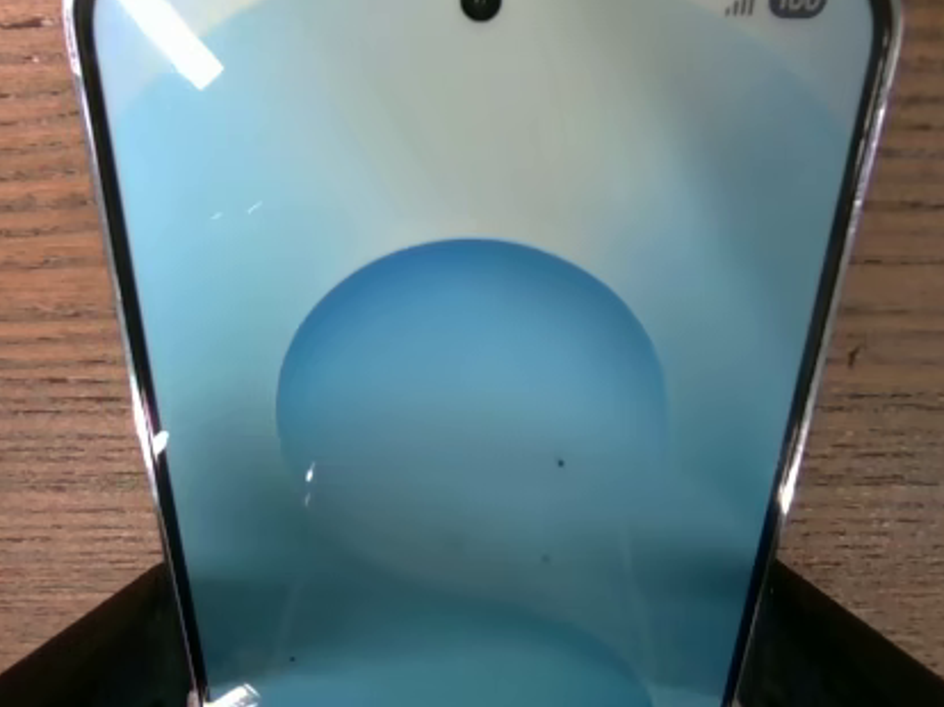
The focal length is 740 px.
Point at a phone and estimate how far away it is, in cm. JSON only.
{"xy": [486, 153], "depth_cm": 6.9}
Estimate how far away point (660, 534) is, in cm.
8.5
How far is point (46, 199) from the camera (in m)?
0.076
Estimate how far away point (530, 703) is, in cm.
9.4
